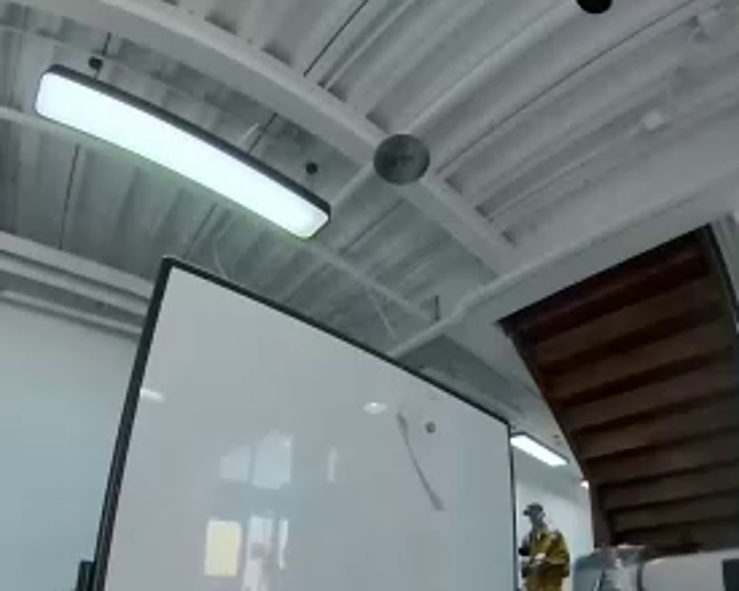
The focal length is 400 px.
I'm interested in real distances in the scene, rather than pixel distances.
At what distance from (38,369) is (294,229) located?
157.7 centimetres

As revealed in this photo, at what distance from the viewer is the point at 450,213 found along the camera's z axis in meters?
1.924

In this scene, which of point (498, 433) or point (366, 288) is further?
point (366, 288)

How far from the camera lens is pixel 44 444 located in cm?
157.9

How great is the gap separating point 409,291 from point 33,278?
2080 mm

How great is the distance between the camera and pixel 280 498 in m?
0.661

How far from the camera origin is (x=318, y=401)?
0.836 m

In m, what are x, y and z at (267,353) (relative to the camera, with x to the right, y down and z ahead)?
(-0.206, 0.111, 0.809)

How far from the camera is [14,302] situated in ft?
6.097

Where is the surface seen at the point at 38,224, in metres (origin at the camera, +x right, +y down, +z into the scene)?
(-1.790, -0.548, 1.936)

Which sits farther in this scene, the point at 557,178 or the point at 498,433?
the point at 557,178

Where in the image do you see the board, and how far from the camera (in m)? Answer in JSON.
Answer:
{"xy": [280, 511], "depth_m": 0.646}

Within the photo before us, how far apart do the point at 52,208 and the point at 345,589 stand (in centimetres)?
233.2

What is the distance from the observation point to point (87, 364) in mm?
1958

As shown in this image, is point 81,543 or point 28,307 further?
point 28,307

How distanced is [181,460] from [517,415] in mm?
3275

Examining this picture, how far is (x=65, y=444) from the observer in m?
1.653

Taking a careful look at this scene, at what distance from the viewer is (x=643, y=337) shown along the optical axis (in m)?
2.283
